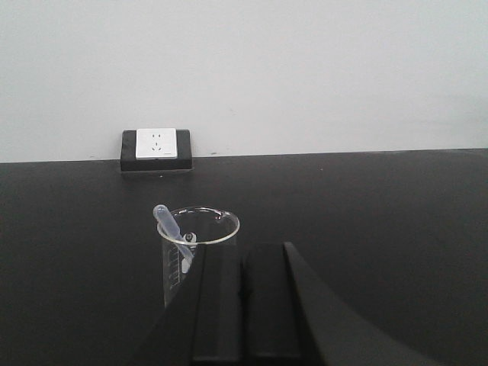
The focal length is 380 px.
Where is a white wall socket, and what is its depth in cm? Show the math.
Pixel: (155, 142)
Edge pixels: (136, 143), (176, 143)
Apparent size = 176 − 136 = 40 px
True size ≈ 8.6 cm
Depth = focal length × true size / apparent size = 380 × 8.6 / 40 = 81.7 cm
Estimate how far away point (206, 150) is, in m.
0.898
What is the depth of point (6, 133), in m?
0.805
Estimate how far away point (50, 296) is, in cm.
40.3
